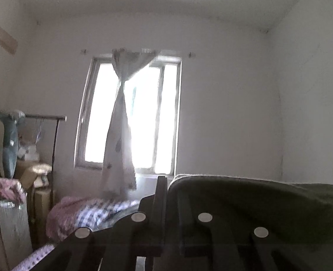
How far does the camera sit from the purple-checked sheet at pixel (101,213), in feet?
Answer:
Roughly 3.8 feet.
Depth estimate for the point at (171,147), please. I need it in feet.
Answer:
The camera is 5.7 feet from the point at (171,147).
Which sits further from the lens, the point at (223,28) or the point at (131,230)?
Answer:
The point at (223,28) lies farther out.
Not the pixel distance, the real one: how far is the purple-checked sheet at pixel (101,213) from the point at (223,28), in feet?
Answer:
Estimated: 7.7 feet.
How much distance separates the camera from the point at (301,107), in feet?
Answer:
Somewhere near 4.6 feet.
How far is the point at (183,126) from where the picture was taken, in feet?
Answer:
The camera is 5.6 feet from the point at (183,126).
Measure how far the point at (47,77) and the point at (211,132) are from each other. I need it in feet.
Answer:
My estimate is 6.3 feet.
Determine the distance from the point at (131,230) to the point at (183,126). I need it in feet.
Answer:
That's roughly 5.4 feet.
